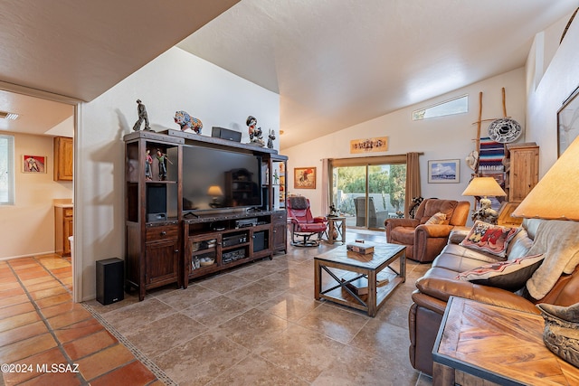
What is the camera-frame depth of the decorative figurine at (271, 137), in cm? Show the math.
Edges: (272, 129), (270, 148)
Real span parallel to the image plane ~ 34.1 cm
Span in pixels = sqrt((272 - 270)**2 + (148 - 129)**2) = 19 px
Focal length ~ 260 px
Depth = focal length * real span / span in pixels = 260 * 34.1 / 19 = 466.6 cm
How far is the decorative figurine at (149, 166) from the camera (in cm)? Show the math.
Edges: (149, 149), (148, 179)
Real span parallel to the image plane ~ 34.0 cm
Span in pixels = sqrt((149 - 148)**2 + (179 - 149)**2) = 30 px
Depth = focal length * real span / span in pixels = 260 * 34.0 / 30 = 294.7 cm
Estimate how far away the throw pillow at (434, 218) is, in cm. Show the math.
Edges: (425, 223), (446, 214)
Real span parallel to the image plane ~ 38.9 cm
Span in pixels = sqrt((446 - 425)**2 + (223 - 214)**2) = 23 px
Depth = focal length * real span / span in pixels = 260 * 38.9 / 23 = 439.7 cm
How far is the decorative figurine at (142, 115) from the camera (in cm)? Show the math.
Edges: (137, 99), (139, 130)
Real span parallel to the image plane ~ 34.2 cm
Span in pixels = sqrt((139 - 137)**2 + (130 - 99)**2) = 31 px
Depth = focal length * real span / span in pixels = 260 * 34.2 / 31 = 286.8 cm
